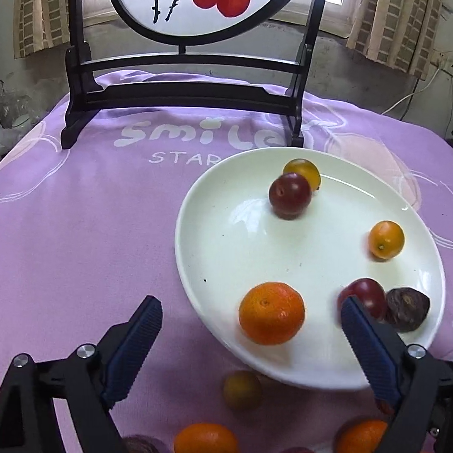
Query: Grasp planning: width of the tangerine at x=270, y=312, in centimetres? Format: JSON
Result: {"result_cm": 4.3}
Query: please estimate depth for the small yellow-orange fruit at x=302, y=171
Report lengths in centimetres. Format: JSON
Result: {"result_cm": 25.3}
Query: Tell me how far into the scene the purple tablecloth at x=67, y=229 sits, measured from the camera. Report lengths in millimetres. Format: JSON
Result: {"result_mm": 205}
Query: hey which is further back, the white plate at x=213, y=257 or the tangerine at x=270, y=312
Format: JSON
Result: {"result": "white plate"}
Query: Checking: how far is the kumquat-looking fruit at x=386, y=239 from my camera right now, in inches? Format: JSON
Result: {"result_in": 8.3}
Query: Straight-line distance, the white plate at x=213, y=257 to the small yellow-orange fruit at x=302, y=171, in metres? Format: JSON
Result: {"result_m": 0.126}
